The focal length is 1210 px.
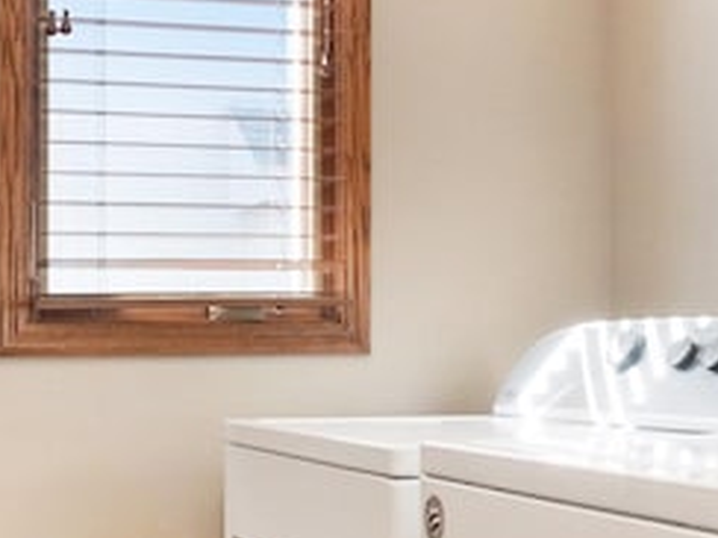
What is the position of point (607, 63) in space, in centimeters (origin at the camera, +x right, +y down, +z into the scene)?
(48, -40, 253)

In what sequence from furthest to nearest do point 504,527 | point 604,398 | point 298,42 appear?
point 298,42 > point 604,398 > point 504,527

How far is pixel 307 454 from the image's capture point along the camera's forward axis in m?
1.69

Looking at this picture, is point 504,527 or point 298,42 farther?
point 298,42

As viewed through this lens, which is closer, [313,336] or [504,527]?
[504,527]

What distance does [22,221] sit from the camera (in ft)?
6.74

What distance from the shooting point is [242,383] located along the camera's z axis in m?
2.21

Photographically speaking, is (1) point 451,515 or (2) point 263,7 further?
(2) point 263,7

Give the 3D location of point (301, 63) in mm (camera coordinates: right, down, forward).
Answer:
(-112, -383, 2310)

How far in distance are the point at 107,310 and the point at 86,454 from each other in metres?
0.26

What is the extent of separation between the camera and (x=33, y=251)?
6.80ft

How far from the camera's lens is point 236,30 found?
7.41ft

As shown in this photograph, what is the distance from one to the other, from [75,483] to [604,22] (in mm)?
1378

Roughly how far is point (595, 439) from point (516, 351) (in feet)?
2.91

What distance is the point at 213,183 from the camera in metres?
2.23

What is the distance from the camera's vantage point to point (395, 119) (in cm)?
235

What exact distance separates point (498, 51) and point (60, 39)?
851 millimetres

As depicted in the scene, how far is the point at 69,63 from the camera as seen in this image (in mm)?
2130

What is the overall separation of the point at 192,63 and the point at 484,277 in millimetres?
691

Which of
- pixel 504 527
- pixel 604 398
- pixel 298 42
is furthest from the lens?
pixel 298 42

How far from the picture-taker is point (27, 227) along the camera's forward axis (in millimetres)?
2065

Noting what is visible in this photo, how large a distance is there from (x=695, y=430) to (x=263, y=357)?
0.80 m

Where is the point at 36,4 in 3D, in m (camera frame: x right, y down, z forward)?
(-0.57, -0.47, 2.11)
